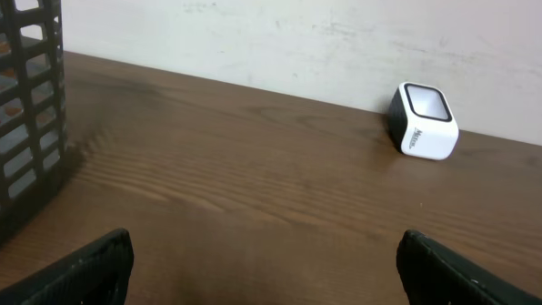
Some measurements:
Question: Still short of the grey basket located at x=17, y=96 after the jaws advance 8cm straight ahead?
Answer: Yes.

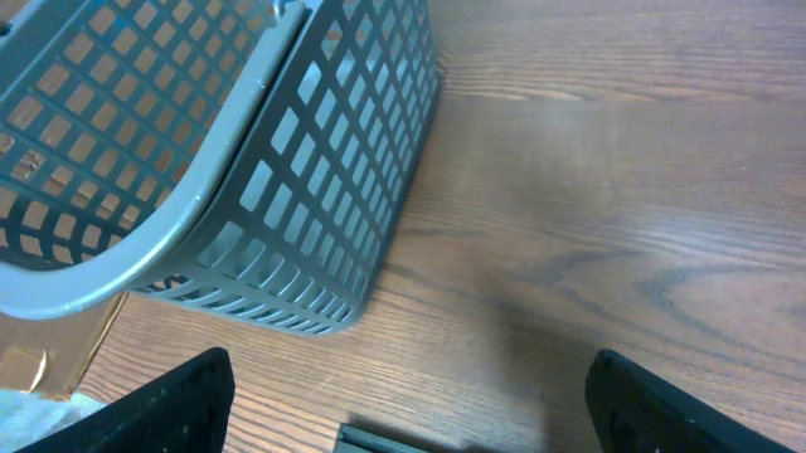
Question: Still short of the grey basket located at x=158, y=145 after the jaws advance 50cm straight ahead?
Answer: No.

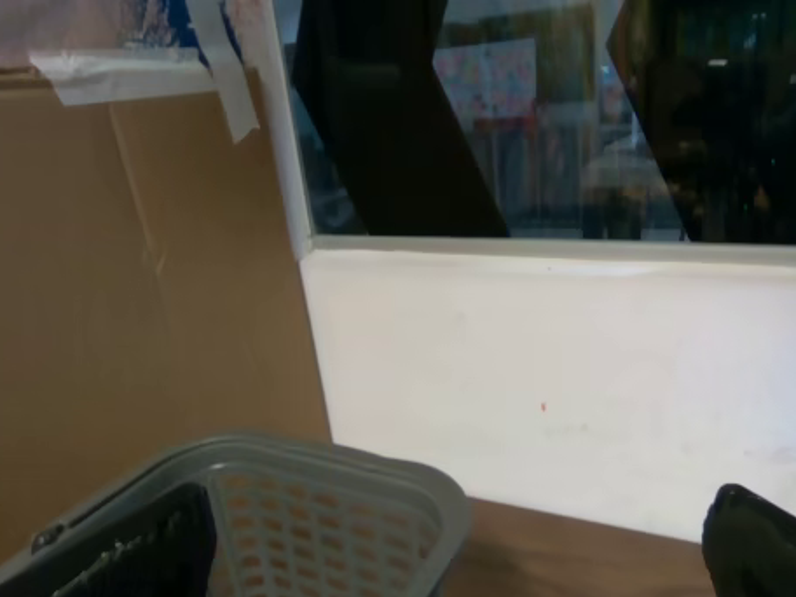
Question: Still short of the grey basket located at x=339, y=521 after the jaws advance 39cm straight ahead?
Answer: No.

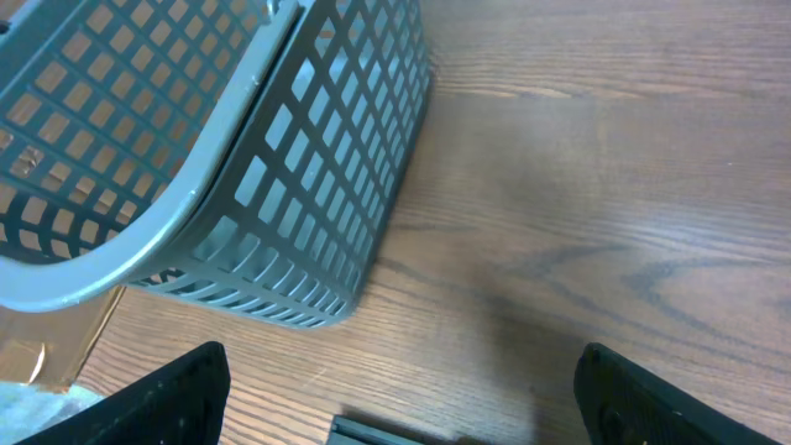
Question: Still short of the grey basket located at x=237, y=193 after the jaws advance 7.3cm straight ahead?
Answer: Yes.

